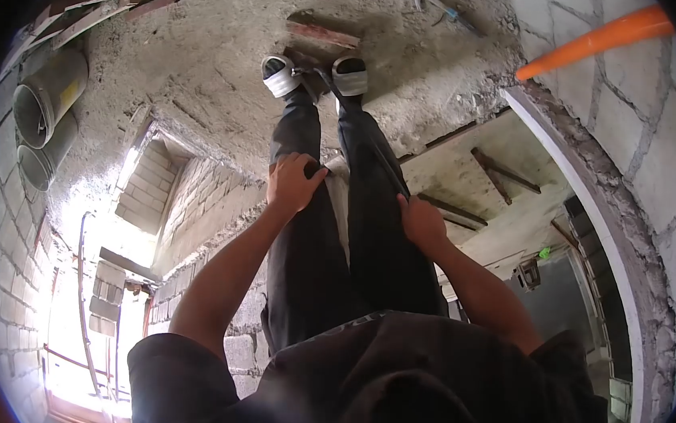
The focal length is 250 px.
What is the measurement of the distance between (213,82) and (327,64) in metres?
0.42

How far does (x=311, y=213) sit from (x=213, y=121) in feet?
2.30

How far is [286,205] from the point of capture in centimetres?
43.3

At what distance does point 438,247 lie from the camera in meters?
0.43

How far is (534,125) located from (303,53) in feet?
2.91

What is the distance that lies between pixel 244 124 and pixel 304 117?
370mm

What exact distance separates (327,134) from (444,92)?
524 mm

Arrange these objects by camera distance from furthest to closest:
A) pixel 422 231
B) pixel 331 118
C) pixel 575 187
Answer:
1. pixel 331 118
2. pixel 575 187
3. pixel 422 231

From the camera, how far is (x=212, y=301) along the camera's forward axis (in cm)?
28.1

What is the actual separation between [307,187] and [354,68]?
50.7cm

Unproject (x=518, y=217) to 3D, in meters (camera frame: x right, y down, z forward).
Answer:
(1.677, 0.046, 1.843)

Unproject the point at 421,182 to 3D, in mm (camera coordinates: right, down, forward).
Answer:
(451, -158, 1287)

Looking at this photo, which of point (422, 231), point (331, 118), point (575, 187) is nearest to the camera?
point (422, 231)

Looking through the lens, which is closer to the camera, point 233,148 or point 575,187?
point 575,187

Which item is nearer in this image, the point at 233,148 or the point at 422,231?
the point at 422,231

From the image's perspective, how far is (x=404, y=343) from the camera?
0.14 m

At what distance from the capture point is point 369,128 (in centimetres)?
63.7

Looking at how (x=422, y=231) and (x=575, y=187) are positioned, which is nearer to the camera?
(x=422, y=231)

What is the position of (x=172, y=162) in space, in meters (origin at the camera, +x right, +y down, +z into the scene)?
(-3.066, -0.915, 3.736)

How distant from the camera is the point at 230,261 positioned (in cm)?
32.3

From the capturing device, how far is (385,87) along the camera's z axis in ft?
2.77

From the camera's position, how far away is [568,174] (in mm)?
552

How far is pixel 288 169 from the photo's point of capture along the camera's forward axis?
0.45 metres
